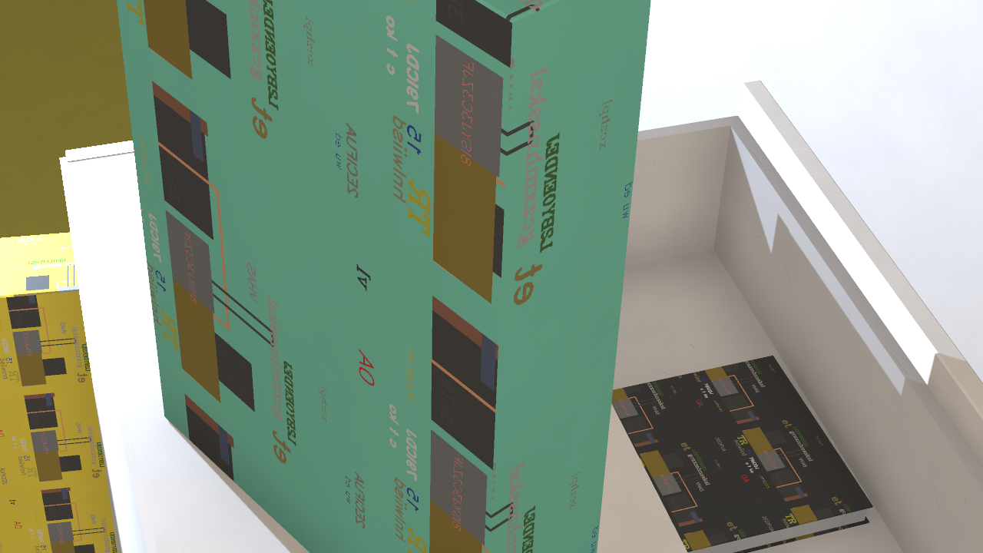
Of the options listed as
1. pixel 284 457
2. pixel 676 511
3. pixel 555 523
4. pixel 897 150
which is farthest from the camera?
pixel 897 150

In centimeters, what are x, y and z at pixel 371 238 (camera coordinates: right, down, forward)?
(-3.9, -1.2, 60.6)

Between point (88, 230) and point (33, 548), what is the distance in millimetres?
338

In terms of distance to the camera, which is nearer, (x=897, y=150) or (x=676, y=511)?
(x=676, y=511)

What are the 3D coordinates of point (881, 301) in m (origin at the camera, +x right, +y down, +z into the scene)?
(0.192, 0.012, 0.919)

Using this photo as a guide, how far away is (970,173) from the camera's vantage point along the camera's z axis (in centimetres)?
125.7

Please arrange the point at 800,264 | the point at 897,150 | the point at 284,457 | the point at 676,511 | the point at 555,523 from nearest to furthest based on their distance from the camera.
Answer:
the point at 555,523
the point at 284,457
the point at 676,511
the point at 800,264
the point at 897,150

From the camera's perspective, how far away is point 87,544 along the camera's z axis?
1174 millimetres

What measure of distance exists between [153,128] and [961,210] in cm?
73.4

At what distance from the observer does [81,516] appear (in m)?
1.16

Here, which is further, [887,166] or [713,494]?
[887,166]

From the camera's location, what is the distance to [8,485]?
1.13m

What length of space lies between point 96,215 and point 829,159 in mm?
618

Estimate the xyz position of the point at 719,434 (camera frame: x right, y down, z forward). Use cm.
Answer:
(11.8, 8.2, 96.7)

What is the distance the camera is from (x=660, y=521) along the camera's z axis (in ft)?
2.53

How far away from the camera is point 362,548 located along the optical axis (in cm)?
71.1

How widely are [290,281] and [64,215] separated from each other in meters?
2.17

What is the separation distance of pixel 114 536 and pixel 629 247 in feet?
1.23

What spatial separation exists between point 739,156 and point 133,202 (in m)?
0.34

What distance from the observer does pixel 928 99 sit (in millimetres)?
1255

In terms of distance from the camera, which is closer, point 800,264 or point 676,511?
point 676,511

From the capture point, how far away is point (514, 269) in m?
0.56

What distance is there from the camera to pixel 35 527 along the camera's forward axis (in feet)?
3.79
